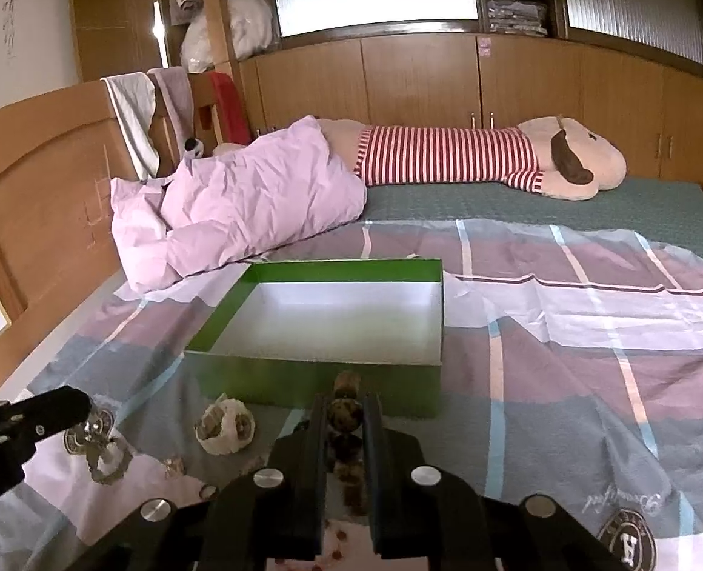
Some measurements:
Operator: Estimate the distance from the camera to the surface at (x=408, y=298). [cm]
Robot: About 50.7 cm
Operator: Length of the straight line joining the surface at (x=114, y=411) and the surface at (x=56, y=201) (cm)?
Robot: About 44.8 cm
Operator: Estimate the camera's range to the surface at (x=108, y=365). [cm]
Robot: About 47.1 cm
